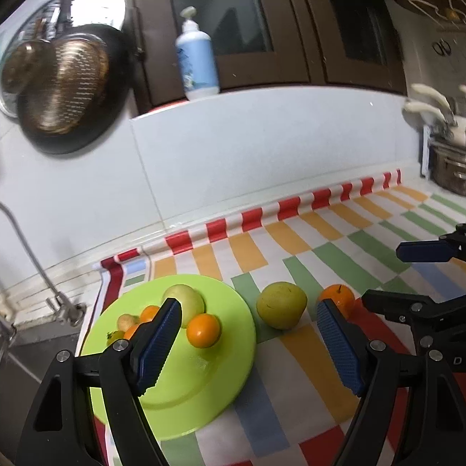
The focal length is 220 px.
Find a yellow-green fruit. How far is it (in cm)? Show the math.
Pixel: (282, 303)
Endpoints: (270, 326), (291, 283)
Size in the image = √((291 − 270)² + (326 − 283)²) = 48 px
Actual size ≈ 4.6 cm
Distance = focal length × actual size ÷ size in the image = 220 × 4.6 ÷ 48 = 21.1 cm
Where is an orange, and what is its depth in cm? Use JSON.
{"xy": [204, 329], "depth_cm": 20.1}
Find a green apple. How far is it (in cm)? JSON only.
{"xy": [190, 300], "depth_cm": 22.7}
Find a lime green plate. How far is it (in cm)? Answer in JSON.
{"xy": [198, 382], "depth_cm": 17.5}
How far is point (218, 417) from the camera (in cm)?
14.5
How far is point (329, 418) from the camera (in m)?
0.129
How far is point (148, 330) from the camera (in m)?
0.083
